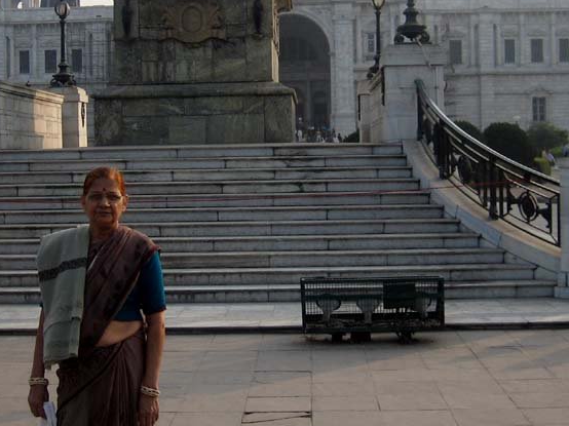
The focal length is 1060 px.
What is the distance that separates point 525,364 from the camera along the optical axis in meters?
8.43

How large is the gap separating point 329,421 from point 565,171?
5.85 metres

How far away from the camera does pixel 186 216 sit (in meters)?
13.6

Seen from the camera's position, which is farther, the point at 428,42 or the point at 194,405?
the point at 428,42

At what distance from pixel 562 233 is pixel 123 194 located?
27.0ft

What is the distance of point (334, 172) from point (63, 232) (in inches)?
421

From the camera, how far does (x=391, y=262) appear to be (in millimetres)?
12333

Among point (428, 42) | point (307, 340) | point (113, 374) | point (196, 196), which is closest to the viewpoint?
point (113, 374)

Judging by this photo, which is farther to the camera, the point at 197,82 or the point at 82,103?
the point at 82,103

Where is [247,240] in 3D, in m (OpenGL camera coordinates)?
(-0.46, -0.34, -12.90)

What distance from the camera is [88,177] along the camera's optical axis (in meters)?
4.39

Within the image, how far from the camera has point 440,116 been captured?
14665 millimetres

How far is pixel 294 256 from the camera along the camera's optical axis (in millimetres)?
12514

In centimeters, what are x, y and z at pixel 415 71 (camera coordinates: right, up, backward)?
(204, 221, -1653)

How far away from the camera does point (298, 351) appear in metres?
9.11

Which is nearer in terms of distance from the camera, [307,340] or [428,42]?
[307,340]

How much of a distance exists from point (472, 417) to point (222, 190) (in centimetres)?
789

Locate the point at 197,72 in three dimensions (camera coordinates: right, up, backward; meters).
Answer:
(-1.53, 2.47, -18.51)

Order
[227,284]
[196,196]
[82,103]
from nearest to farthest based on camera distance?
[227,284] → [196,196] → [82,103]

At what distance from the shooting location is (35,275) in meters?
12.0

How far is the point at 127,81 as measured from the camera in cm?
1853

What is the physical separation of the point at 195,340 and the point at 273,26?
1051 centimetres

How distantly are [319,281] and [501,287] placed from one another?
2938 mm
